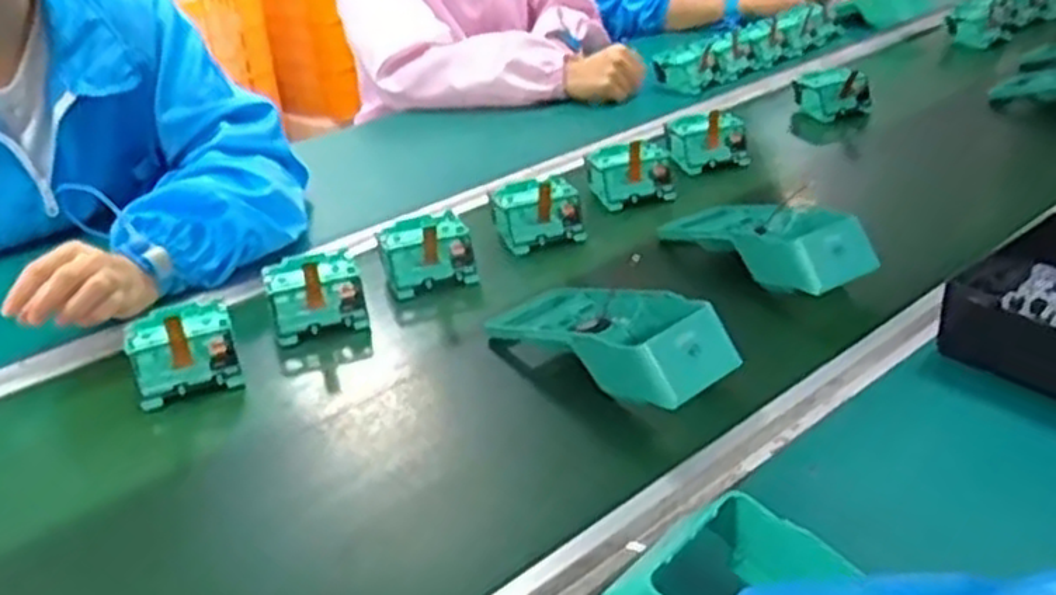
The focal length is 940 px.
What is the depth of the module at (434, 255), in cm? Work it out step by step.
Edge pixels: (382, 264), (472, 244)
True size ≈ 8.0 cm
Apparent size = √((472 - 382)² + (264 - 244)²) = 92 px
Distance from the camera = focal length × true size / apparent size = 940 × 8.0 / 92 = 81.7 cm
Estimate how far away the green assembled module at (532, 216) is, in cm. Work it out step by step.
Edge pixels: (493, 221), (581, 201)
True size ≈ 8.3 cm
Apparent size = √((581 - 493)² + (221 - 201)²) = 90 px
Distance from the camera = focal length × true size / apparent size = 940 × 8.3 / 90 = 86.7 cm
